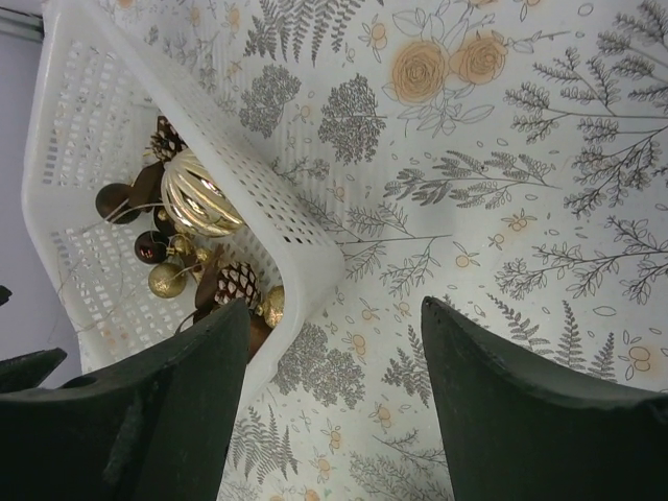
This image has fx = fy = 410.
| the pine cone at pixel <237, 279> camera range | 34.4cm |
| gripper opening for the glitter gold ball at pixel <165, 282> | 3.9cm |
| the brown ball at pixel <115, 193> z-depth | 44.1cm |
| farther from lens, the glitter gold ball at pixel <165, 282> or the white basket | the glitter gold ball |
